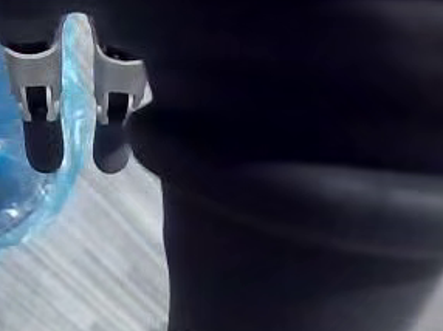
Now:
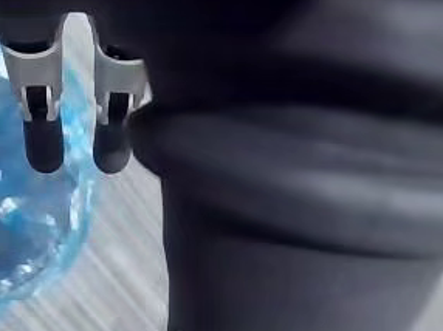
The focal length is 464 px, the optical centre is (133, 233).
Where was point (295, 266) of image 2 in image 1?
on the gripper
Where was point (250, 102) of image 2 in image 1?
on the gripper
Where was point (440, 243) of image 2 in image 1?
on the gripper
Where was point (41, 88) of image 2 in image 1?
on the gripper
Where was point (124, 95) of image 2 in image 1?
on the gripper
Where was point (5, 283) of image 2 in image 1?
out of view
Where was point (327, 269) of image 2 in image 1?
on the gripper
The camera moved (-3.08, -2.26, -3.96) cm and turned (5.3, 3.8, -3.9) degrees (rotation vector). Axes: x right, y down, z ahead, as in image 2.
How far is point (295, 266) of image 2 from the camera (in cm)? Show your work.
In image 1: it moves with the camera, so can't triangulate
Depth ≈ 6.4 cm
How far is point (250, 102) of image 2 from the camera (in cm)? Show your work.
In image 1: it moves with the camera, so can't triangulate
Depth ≈ 6.0 cm
